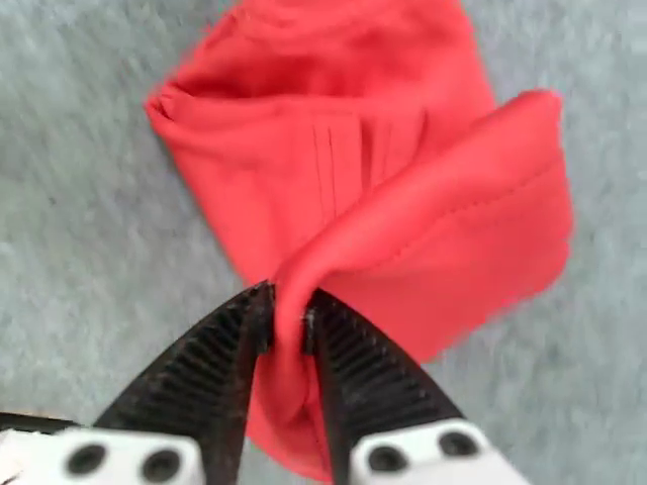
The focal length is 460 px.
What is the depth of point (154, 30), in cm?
18.0
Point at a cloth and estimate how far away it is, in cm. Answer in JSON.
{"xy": [349, 157], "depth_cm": 18.2}
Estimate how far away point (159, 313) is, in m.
0.229
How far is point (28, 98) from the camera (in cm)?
18.8
